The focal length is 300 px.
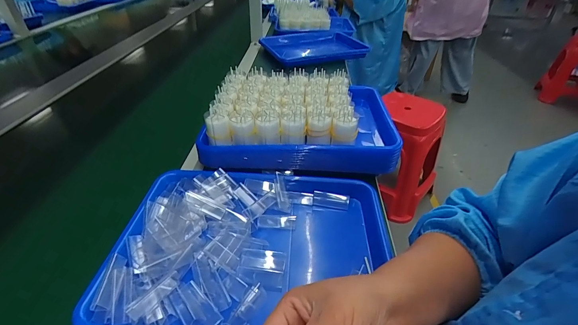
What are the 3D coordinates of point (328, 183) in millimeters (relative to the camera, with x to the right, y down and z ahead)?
(61, 33, 464)

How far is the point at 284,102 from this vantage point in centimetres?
52.6

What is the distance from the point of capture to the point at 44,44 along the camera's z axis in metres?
1.849

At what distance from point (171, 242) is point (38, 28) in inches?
54.35

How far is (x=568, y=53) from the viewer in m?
2.054

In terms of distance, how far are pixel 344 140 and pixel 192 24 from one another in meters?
2.385

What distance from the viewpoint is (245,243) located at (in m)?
0.364

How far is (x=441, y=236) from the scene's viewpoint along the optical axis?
0.322m

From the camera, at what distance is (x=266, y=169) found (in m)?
0.494

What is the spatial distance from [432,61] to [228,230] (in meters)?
2.206

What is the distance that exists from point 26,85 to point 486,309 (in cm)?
154.5

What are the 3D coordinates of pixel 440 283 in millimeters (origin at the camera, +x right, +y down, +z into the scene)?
(132, 105, 261)

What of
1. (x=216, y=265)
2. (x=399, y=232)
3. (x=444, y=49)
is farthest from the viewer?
(x=444, y=49)

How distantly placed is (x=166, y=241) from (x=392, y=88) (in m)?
1.855

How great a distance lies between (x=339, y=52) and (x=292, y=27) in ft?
1.240

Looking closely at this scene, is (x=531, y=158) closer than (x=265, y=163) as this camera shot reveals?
Yes

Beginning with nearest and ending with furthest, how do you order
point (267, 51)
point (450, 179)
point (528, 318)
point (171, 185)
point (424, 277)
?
1. point (528, 318)
2. point (424, 277)
3. point (171, 185)
4. point (267, 51)
5. point (450, 179)

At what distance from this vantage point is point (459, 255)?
0.930ft

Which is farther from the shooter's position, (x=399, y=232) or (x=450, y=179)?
(x=450, y=179)

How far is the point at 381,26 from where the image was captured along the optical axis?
1634mm

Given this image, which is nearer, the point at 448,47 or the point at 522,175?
the point at 522,175

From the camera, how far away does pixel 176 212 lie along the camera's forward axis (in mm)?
384

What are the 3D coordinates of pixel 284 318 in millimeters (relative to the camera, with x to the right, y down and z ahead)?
(-3, 116, 224)
